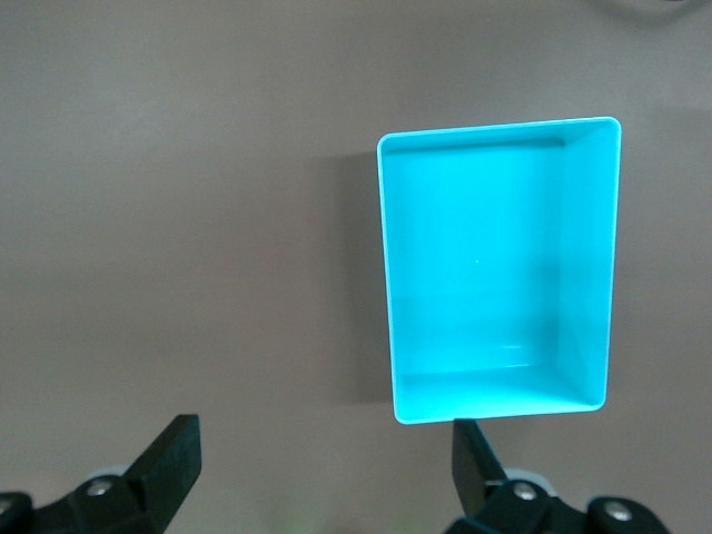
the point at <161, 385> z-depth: 59.6 cm
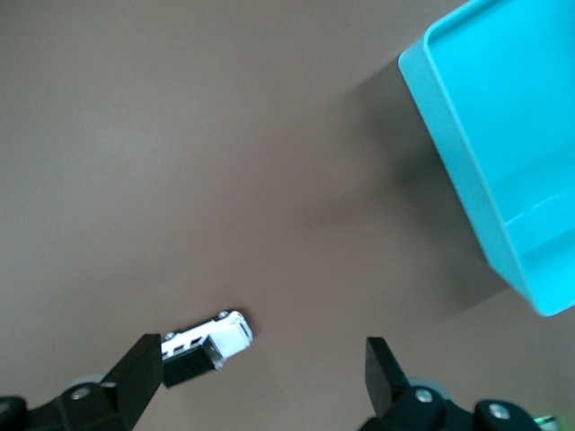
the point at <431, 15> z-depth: 37.6 cm
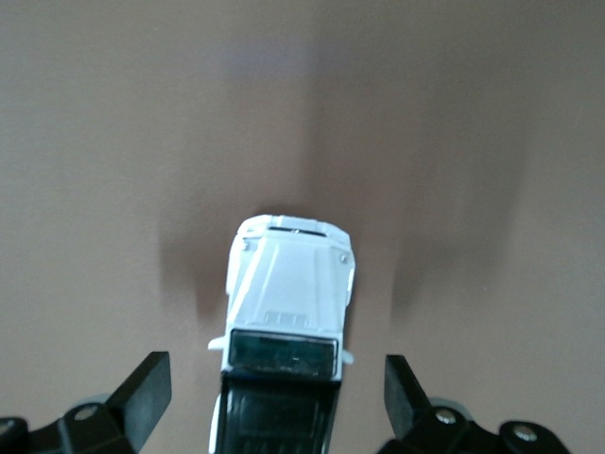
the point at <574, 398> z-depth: 19.5 cm
